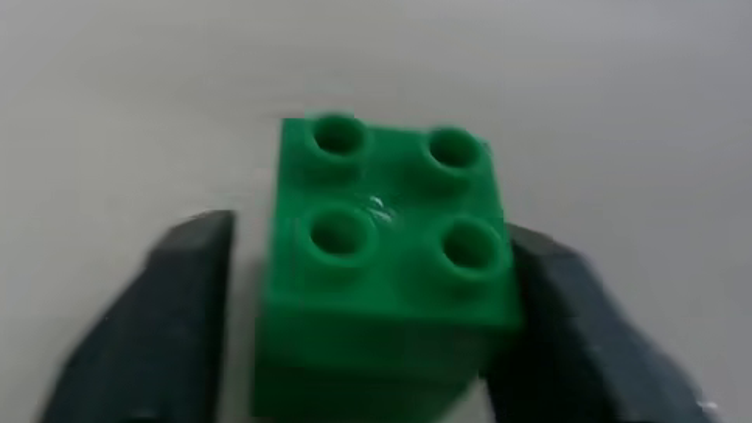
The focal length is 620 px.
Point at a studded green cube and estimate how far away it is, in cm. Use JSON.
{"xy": [382, 288], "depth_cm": 7.6}
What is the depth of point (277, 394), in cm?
8.8
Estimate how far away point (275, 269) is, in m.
0.077
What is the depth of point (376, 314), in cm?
7.4
